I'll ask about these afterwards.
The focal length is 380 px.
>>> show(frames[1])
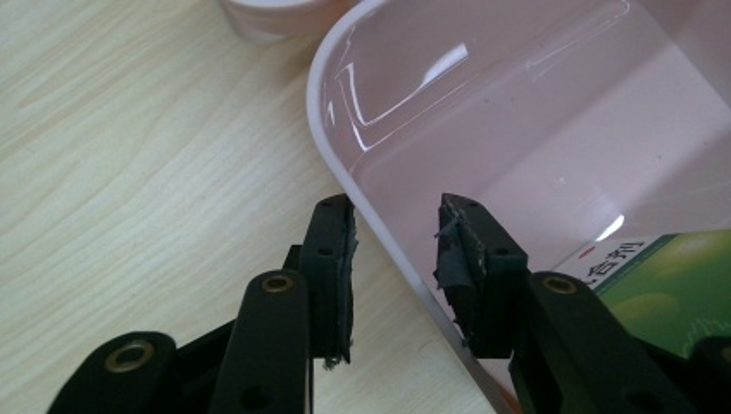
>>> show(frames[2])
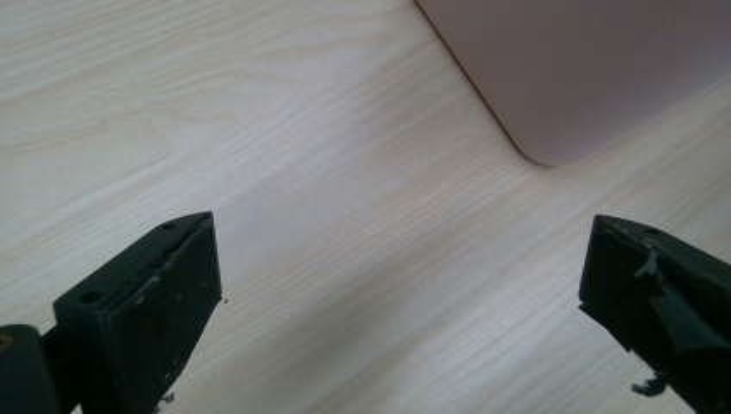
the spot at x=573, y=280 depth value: 173 millimetres
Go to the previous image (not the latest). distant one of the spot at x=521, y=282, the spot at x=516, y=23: The spot at x=516, y=23
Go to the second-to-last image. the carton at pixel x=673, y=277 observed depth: 103 millimetres
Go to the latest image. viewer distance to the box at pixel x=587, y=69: 133 millimetres
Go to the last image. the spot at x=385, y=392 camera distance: 151 millimetres
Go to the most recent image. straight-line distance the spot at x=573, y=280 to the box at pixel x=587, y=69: 94 millimetres
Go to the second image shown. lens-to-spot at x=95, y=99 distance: 175 millimetres
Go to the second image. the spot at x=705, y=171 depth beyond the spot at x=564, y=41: 65 millimetres
